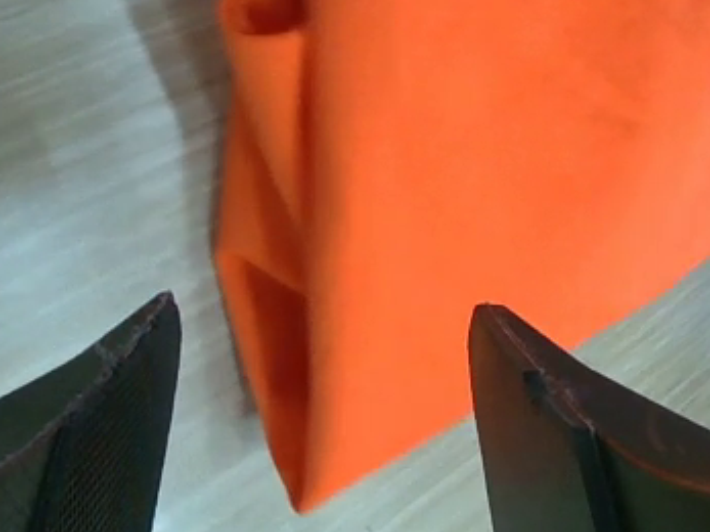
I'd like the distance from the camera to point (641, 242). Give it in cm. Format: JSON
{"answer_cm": 26.0}
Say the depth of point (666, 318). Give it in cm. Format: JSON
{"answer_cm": 37.5}
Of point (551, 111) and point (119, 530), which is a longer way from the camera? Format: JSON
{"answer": "point (551, 111)"}
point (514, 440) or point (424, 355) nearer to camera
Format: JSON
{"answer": "point (514, 440)"}
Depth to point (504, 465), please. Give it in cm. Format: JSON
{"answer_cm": 12.1}
